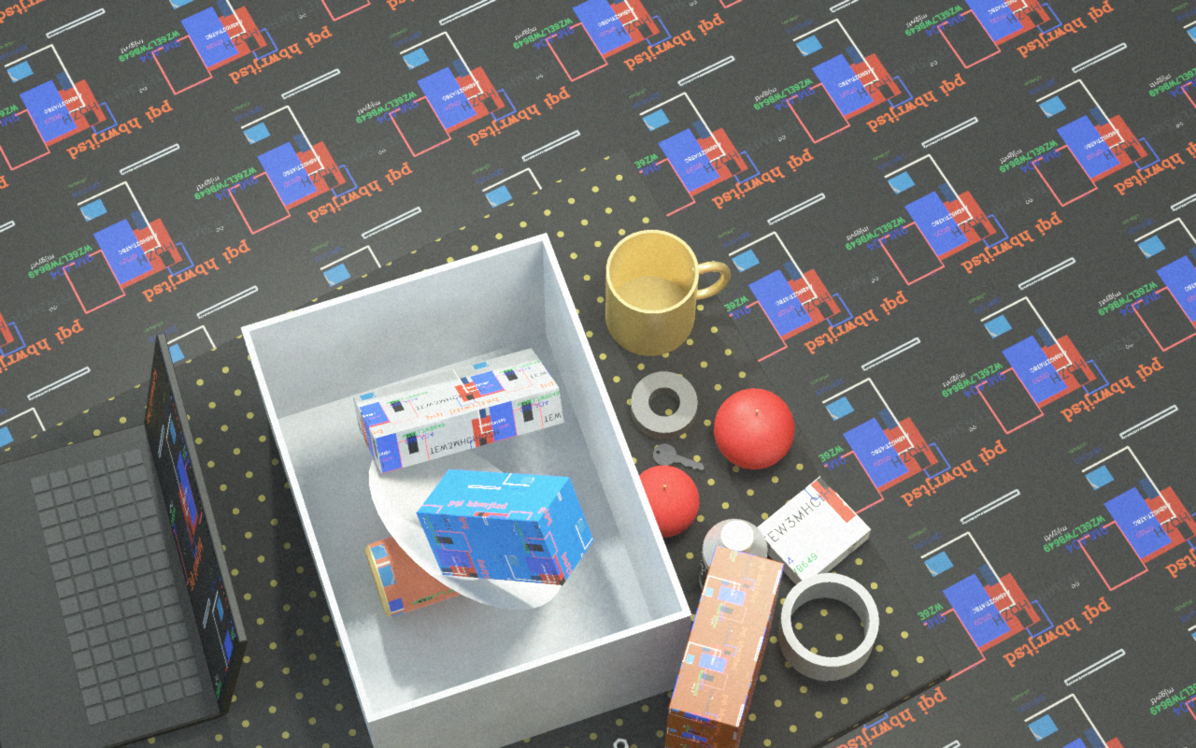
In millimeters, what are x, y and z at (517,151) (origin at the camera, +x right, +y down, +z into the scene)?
(-118, -323, 3743)

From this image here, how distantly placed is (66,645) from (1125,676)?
1550 mm

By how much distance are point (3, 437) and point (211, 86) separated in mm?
613

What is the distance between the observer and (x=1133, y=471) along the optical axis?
354.9cm

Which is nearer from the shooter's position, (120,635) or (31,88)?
(120,635)

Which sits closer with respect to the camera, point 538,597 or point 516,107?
point 538,597

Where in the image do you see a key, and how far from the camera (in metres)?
[672,457], 2.573 metres

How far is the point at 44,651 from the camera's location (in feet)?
8.140

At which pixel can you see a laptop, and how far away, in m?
[115, 586], 2.508 m

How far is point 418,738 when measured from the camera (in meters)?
2.336

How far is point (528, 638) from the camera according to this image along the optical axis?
2498mm

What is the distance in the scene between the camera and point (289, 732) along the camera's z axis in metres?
2.463

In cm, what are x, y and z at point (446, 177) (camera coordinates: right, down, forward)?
(-22.0, -28.5, 372.6)

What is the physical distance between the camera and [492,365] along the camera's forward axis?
2.465 metres

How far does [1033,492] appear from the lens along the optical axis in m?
3.536

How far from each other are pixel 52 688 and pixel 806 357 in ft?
4.747

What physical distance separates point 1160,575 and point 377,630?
54.81 inches

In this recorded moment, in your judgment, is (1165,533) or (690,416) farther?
(1165,533)

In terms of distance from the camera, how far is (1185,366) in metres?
3.613
